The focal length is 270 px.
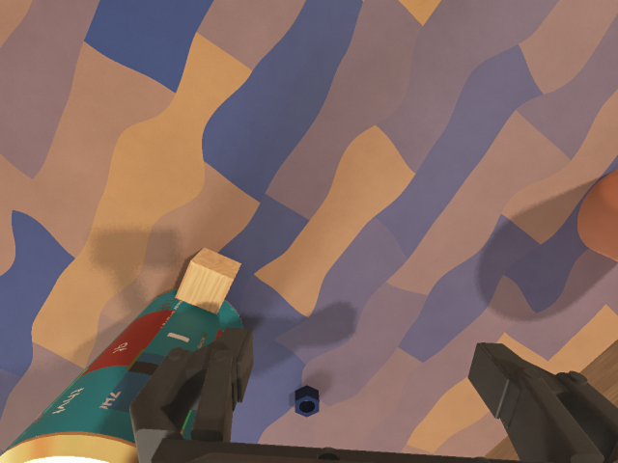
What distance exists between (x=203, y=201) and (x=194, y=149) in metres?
0.032

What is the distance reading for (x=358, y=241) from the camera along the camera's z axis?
18.7 centimetres

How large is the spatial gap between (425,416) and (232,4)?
13.01 inches

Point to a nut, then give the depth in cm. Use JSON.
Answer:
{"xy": [307, 405], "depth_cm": 22.1}

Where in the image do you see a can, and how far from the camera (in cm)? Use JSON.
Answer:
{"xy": [113, 386], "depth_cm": 10.8}

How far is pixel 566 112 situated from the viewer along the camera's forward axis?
0.168 meters

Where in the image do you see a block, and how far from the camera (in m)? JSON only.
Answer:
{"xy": [208, 280], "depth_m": 0.161}

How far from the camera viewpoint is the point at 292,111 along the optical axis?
0.531 ft

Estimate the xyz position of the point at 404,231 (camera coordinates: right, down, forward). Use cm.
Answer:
(6.6, 0.0, 18.6)

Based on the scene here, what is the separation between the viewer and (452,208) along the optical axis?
183 mm

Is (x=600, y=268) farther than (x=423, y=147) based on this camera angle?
Yes

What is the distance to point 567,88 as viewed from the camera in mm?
164

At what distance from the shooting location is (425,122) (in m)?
0.167

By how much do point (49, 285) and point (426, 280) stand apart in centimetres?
26.7

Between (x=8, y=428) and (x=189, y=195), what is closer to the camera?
(x=189, y=195)

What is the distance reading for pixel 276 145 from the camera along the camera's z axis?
0.548 ft

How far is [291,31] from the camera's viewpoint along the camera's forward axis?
0.493ft

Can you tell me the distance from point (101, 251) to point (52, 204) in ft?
0.132

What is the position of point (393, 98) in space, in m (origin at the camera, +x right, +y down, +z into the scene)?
(0.051, -0.080, 0.162)

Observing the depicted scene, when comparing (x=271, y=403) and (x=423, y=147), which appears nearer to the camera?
(x=423, y=147)
